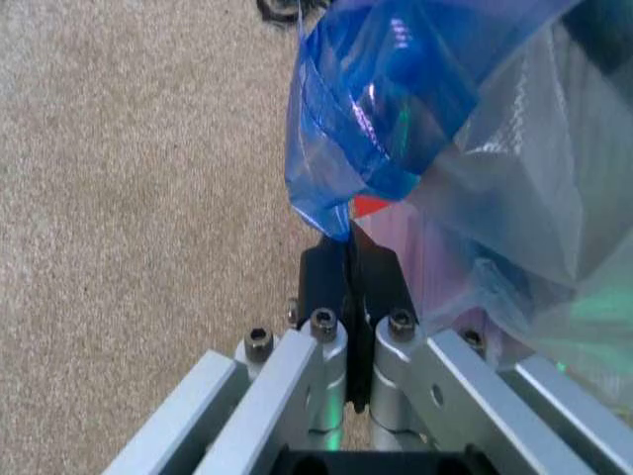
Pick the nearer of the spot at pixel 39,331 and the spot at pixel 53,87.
The spot at pixel 39,331 is the nearer one.
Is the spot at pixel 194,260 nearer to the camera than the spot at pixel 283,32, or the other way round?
The spot at pixel 194,260 is closest.
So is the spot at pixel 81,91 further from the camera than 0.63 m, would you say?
Nope.
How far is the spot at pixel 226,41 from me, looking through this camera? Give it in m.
Somewhere near 0.346 m.
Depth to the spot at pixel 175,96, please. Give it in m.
Somewhere near 0.329 m.
